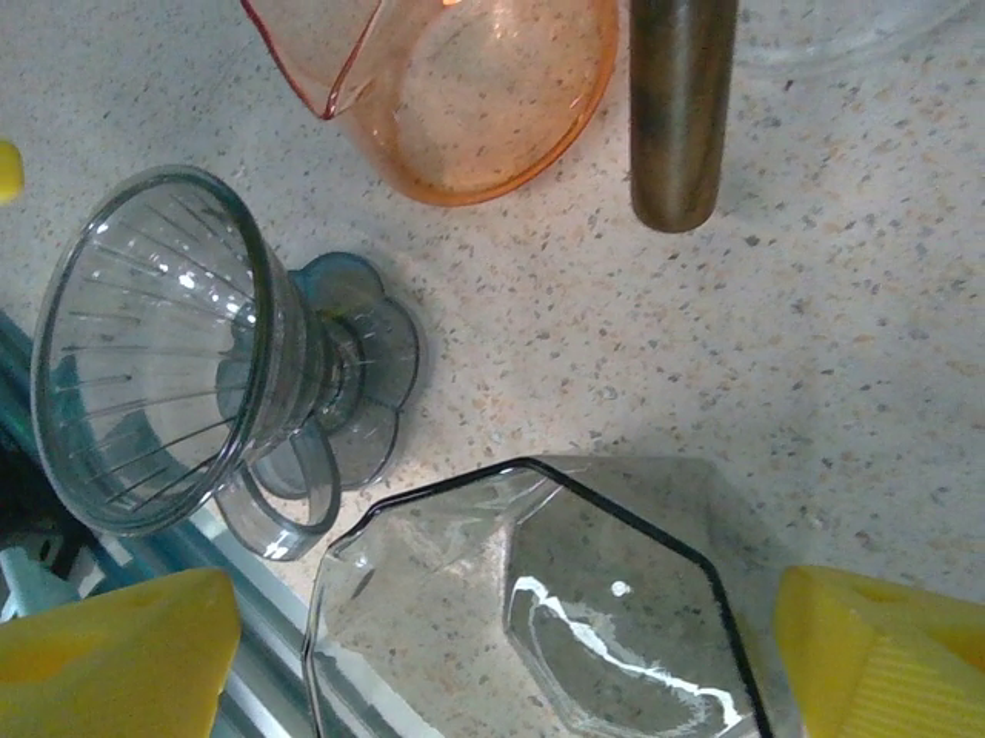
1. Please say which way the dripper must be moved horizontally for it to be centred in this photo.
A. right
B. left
A. right
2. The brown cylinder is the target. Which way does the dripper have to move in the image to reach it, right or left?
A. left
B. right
B. right
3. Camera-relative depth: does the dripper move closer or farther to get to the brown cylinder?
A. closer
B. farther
A. closer
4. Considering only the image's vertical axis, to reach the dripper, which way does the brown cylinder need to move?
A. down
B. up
A. down
